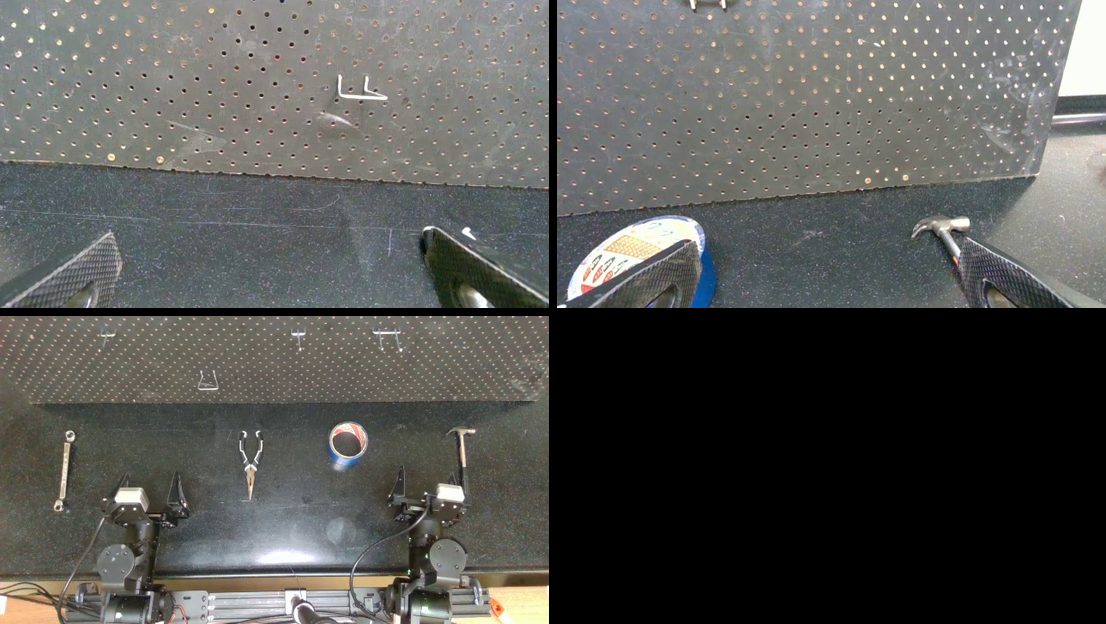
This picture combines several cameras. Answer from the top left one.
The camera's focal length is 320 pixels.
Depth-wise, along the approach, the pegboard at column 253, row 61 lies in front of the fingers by 24 centimeters.
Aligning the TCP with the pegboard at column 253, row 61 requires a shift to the left.
